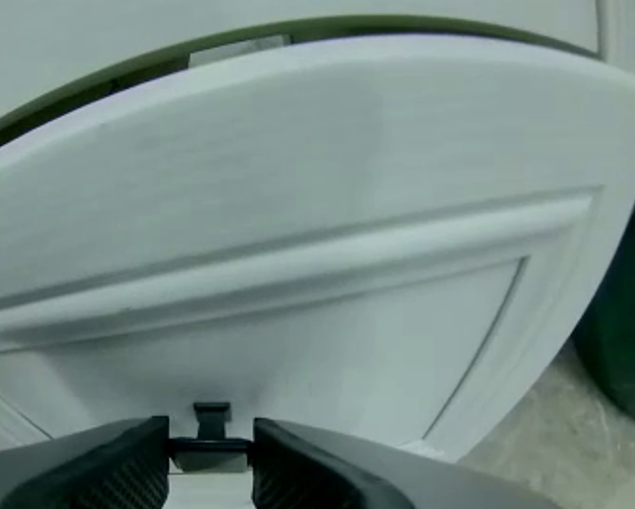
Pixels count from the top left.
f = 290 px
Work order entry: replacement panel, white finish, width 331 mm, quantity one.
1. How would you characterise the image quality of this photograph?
The image is somewhat soft, with a slight greenish cast.
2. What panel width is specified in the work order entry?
331 mm
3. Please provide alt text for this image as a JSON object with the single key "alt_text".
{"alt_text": "Close-up view of a gripper with dark fingers at a small black handle on a white panelled furniture front"}
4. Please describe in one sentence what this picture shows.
Two dark gripper fingers are positioned around a small black handle on a white panelled furniture front, with part of a dark green object and a pale floor visible at the right.
5. Quick one: depth of the spot at pixel (x=426, y=310)? In mm, please. Tell me briefly.
Roughly 86 mm.
6. How far away from the viewer does the small dark drawer handle at (x=210, y=418) sit? In mm, please. Tell me briefly.
That's 99 mm.
